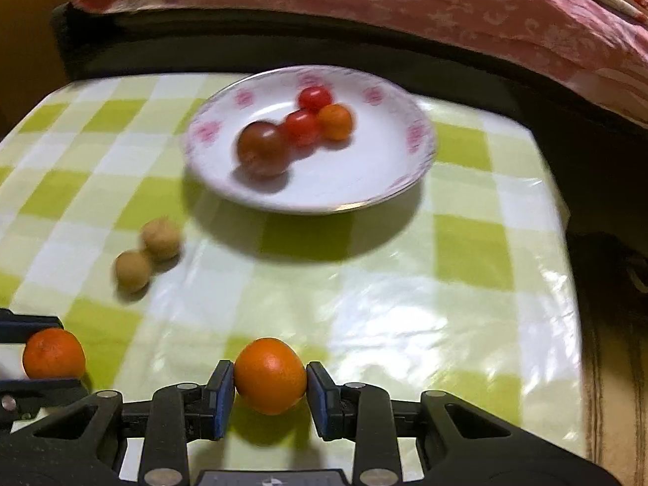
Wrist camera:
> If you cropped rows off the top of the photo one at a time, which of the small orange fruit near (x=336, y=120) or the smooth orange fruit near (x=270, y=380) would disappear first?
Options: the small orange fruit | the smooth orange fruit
the small orange fruit
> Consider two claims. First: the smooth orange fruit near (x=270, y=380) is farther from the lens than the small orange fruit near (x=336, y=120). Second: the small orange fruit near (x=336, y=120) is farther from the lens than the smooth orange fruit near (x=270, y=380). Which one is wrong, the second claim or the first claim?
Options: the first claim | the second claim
the first claim
